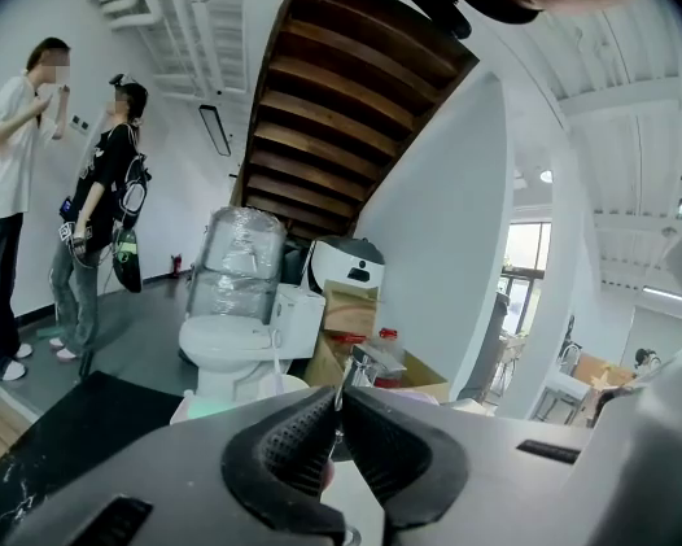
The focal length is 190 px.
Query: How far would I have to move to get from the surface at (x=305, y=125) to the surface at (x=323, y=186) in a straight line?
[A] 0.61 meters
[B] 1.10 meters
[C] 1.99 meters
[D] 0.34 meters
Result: A
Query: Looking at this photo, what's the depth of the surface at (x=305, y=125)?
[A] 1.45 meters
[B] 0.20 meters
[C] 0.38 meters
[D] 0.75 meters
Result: A
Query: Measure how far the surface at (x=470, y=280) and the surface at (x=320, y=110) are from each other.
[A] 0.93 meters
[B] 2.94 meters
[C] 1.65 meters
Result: C
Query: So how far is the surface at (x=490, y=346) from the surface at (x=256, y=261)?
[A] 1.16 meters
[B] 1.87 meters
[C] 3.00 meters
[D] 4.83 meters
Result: B
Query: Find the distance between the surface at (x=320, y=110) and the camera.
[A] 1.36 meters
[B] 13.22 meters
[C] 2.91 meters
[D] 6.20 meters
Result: A
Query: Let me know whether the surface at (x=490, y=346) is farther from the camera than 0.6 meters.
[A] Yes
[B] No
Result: A
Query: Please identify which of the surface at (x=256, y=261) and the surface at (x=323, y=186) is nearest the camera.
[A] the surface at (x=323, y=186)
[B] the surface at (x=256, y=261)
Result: B
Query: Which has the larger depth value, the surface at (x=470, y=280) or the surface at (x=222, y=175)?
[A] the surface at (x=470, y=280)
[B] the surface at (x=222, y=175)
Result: B
